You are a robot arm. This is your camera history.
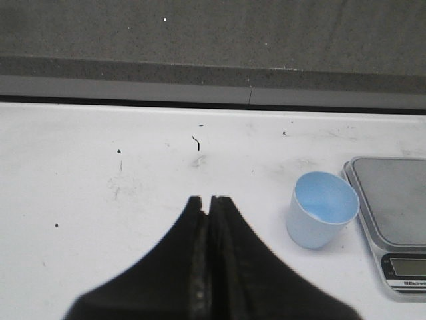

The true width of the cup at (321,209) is 10 centimetres.
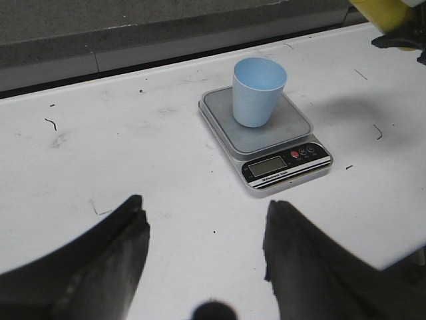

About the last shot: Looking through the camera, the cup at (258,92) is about 43 centimetres away.
